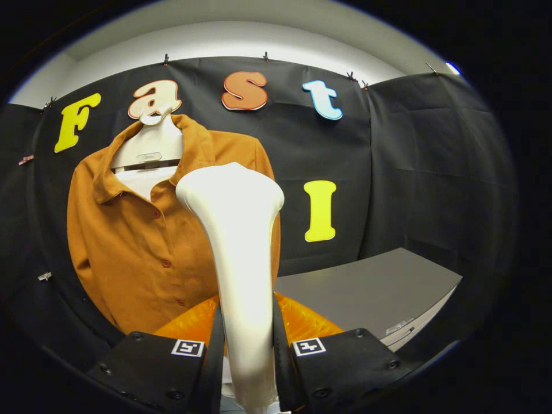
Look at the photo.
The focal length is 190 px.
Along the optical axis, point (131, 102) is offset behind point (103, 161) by 0.292 meters.
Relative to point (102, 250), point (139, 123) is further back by 0.036 meters.
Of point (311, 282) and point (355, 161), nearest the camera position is point (311, 282).
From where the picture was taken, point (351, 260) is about 1.030 meters away.
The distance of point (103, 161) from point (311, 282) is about 0.530 meters.
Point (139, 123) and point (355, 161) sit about 0.963 meters from each other.
